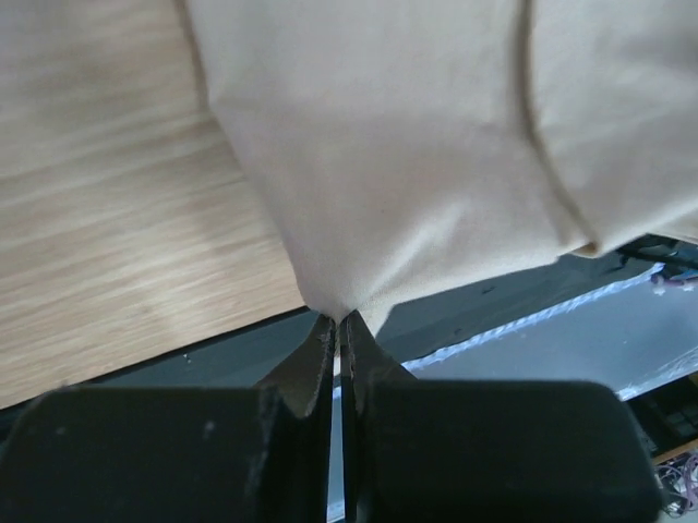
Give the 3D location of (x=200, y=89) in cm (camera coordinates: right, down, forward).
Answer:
(-5.2, -6.0, 14.6)

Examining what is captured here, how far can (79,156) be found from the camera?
14.8 centimetres

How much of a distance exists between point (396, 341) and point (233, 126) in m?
0.21

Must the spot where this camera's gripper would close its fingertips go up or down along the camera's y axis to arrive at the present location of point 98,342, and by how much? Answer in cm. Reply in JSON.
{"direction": "down", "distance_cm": 2.2}

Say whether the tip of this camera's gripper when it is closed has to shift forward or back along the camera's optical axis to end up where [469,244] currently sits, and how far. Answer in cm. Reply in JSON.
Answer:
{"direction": "forward", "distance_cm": 2.4}

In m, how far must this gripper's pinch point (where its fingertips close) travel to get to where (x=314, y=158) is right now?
0.06

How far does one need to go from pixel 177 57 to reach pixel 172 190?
5.2 centimetres

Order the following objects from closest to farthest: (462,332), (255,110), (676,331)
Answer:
(255,110) < (462,332) < (676,331)

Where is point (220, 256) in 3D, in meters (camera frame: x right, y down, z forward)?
(-0.062, -0.003, 0.204)

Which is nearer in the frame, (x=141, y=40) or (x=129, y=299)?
(x=141, y=40)

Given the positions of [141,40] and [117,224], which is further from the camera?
[117,224]

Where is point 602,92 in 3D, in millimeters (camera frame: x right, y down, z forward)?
(112, -76, 187)

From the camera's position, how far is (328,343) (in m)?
0.11

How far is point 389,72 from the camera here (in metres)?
0.16

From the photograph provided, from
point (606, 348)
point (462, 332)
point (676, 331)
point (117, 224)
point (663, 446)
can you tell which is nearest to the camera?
point (117, 224)

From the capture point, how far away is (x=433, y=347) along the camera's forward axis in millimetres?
338

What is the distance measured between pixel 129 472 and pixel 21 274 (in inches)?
7.39

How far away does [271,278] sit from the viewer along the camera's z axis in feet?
0.74

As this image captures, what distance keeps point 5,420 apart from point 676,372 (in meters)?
0.90

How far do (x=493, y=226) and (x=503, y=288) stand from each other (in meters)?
0.14

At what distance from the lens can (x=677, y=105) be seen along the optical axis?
198 mm

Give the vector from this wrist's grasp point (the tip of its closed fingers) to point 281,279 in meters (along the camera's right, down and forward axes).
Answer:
(-0.033, -0.010, 0.081)

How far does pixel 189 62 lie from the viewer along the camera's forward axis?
13.9cm

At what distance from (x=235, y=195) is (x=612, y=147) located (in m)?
0.17

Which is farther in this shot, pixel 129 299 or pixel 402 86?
pixel 129 299

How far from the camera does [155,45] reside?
132 mm

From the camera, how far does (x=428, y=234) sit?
0.17m
